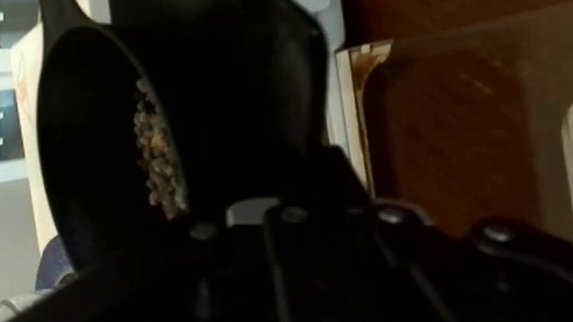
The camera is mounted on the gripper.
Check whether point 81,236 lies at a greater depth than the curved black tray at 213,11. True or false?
True
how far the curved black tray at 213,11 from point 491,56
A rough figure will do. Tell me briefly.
Around 25 cm.
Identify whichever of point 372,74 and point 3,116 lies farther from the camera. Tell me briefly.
Point 3,116.
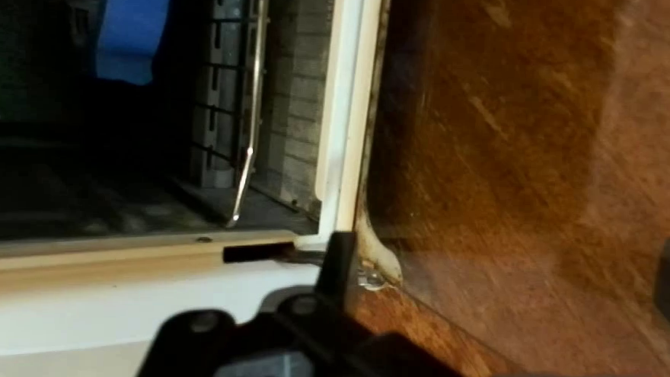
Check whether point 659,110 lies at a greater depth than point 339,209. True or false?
False
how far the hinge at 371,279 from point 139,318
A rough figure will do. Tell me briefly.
Around 9 cm.
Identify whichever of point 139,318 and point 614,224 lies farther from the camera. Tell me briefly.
Point 139,318.
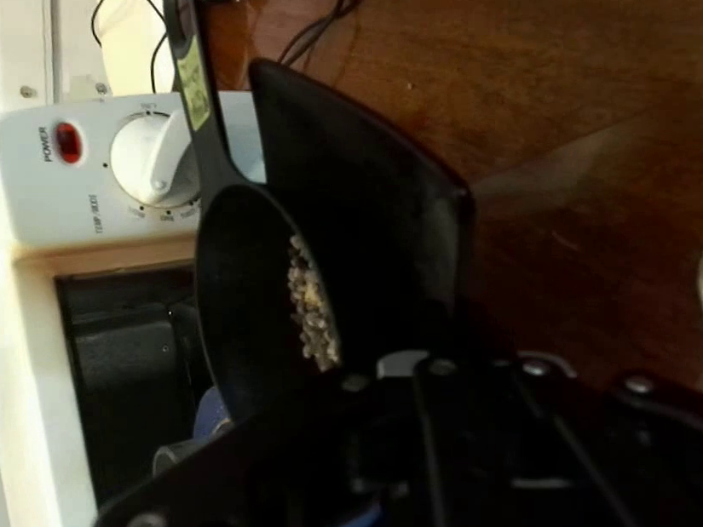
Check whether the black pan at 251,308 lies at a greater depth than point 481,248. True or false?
False
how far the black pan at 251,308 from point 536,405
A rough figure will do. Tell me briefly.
Around 13 cm.
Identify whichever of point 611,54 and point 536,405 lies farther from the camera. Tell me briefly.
Point 611,54.
